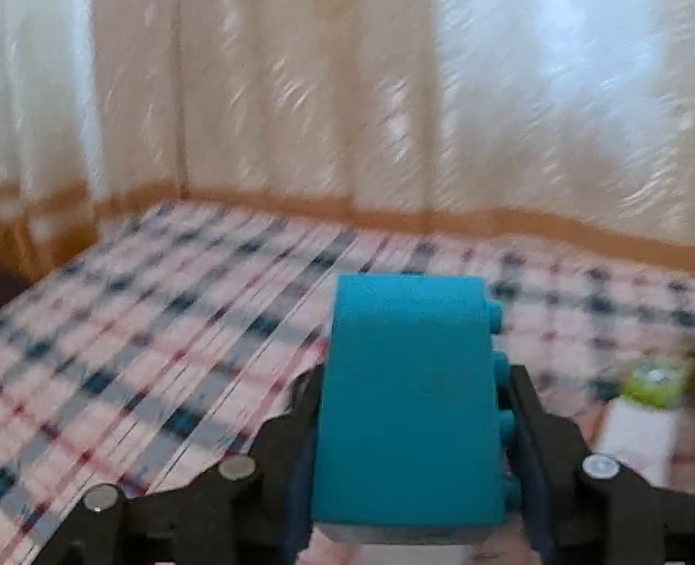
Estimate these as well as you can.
Query: So how far away from us is the spot at pixel <163, 78> in this picture in mm? A rough figure will do. Reply in plain English.
Result: 490 millimetres, roughly.
Query: The plaid cloth at pixel <125, 388> nearer to the lens than the spot at pixel <320, 91>? Yes or no?
Result: yes
Query: please estimate depth for the green box at pixel <652, 377>
[mm] A rough figure will do. Reply in plain English.
Result: The depth is 246 millimetres.
Query: How far back from the lens is the white box at pixel <636, 438> in mm? A rough figure will do. Reply in plain English.
Result: 213 millimetres.
Query: Of the spot at pixel <478, 354> and the spot at pixel <593, 289>, which lies nearer to the camera? Reply in plain English.
Result: The spot at pixel <478, 354> is closest.
Query: Estimate the distance between the camera and the teal studded block at pixel <406, 403>. [mm] A rough figure will do. Reply in plain English.
Result: Roughly 96 millimetres.
